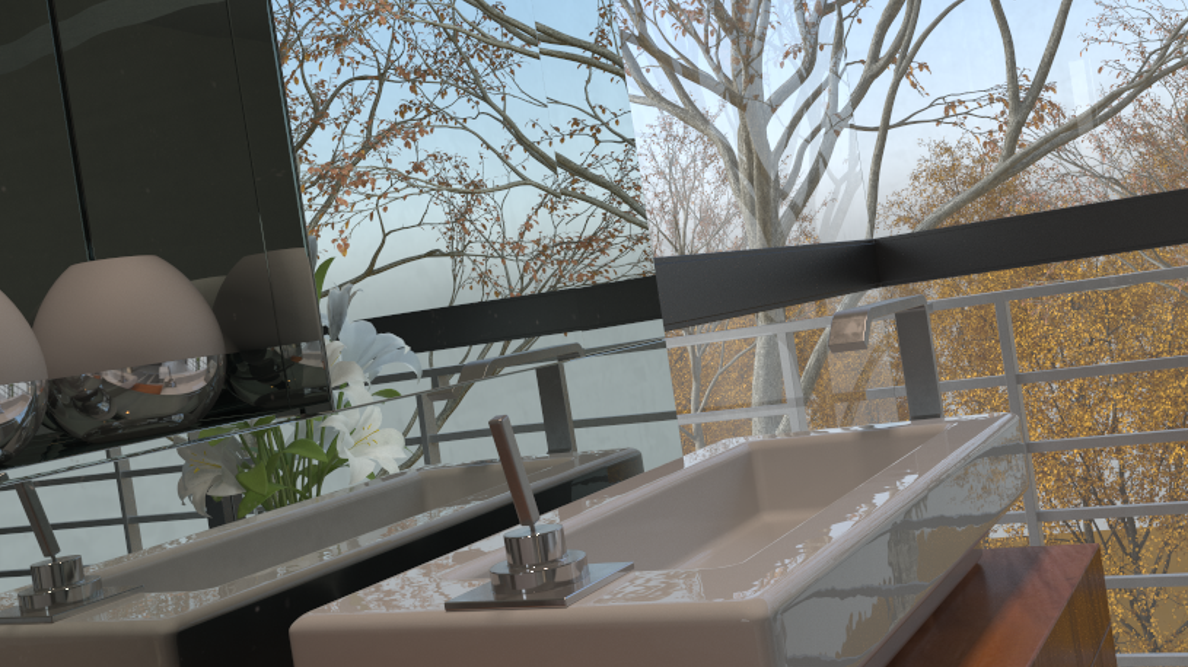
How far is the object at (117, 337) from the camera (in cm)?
96.3
